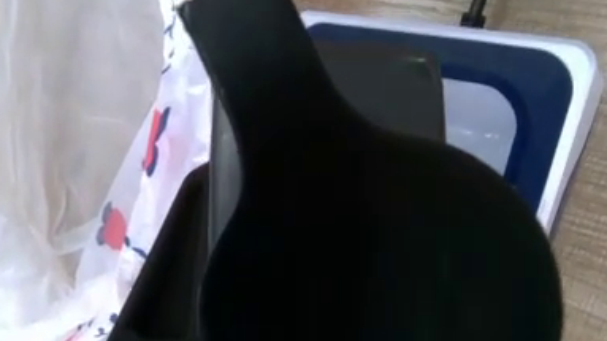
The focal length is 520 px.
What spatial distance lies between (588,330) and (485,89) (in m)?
0.109

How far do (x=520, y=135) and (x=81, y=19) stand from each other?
0.271 metres

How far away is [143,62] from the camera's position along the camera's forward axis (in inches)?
12.00

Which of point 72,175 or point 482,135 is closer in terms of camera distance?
point 482,135

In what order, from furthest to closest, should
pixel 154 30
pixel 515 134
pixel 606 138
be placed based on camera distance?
pixel 154 30, pixel 606 138, pixel 515 134

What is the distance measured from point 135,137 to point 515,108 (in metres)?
0.217

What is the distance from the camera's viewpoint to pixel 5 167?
0.303 meters

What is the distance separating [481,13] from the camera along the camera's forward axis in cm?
21.6

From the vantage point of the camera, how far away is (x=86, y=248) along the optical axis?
12.17 inches

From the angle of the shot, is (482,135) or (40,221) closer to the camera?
(482,135)

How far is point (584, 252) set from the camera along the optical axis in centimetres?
20.0

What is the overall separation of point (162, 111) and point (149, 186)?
3.3 centimetres

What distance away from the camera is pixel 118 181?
303 millimetres

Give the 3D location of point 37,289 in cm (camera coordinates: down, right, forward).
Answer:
(7.2, -16.3, 30.1)

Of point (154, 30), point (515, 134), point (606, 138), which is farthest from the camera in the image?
point (154, 30)

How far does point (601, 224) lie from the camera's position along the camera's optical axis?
19.8 centimetres

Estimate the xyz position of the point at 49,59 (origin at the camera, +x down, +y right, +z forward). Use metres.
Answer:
(-0.070, -0.159, 0.317)

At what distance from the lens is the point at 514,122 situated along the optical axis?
150mm

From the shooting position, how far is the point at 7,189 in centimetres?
30.0

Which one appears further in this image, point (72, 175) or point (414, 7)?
point (72, 175)

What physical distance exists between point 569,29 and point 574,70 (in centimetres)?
7.2

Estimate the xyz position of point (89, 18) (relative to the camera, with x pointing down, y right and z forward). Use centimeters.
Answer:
(-9.4, -13.2, 31.7)

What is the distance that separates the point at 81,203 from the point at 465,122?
256mm
